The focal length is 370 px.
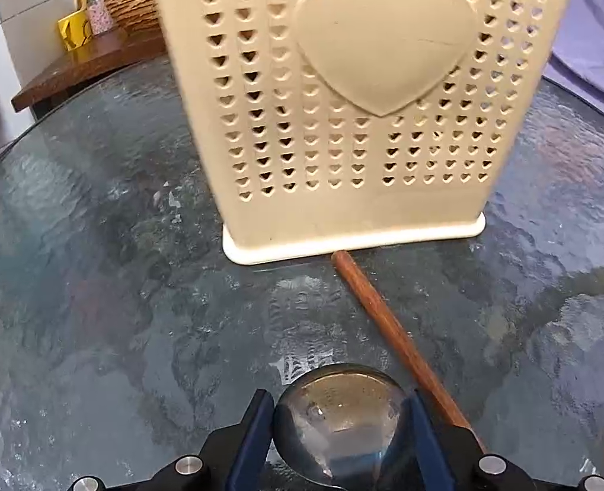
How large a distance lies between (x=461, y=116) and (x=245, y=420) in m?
0.13

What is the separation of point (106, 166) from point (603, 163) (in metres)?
0.41

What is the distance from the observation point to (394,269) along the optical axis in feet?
0.54

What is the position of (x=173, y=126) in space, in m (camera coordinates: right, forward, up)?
(-0.107, 0.281, 0.101)

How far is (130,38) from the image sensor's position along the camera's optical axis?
0.62m

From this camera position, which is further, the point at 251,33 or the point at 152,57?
the point at 152,57

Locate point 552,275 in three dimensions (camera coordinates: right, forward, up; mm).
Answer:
(130, 157, -11)

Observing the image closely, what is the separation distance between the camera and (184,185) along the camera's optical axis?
0.22 meters

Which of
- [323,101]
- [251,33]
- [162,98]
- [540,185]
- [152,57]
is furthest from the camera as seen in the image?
[152,57]

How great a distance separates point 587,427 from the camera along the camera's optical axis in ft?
0.34

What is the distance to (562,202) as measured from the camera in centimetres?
19.6

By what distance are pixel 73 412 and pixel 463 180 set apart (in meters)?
0.20

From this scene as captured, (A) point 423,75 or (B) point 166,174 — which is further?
(B) point 166,174

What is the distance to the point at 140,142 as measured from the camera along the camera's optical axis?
271 millimetres

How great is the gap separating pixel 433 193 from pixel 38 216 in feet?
0.88

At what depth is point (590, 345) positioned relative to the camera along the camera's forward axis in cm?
12.8

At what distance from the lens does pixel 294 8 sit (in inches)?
3.47

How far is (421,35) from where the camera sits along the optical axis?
9.6 centimetres

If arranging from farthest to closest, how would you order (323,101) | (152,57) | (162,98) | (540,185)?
1. (152,57)
2. (162,98)
3. (540,185)
4. (323,101)

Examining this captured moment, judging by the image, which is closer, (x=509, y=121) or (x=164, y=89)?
(x=509, y=121)

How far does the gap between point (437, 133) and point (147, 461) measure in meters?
0.17

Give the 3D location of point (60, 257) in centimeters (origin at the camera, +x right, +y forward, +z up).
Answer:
(-15.1, 19.1, -0.1)

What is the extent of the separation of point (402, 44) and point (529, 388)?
0.451 feet
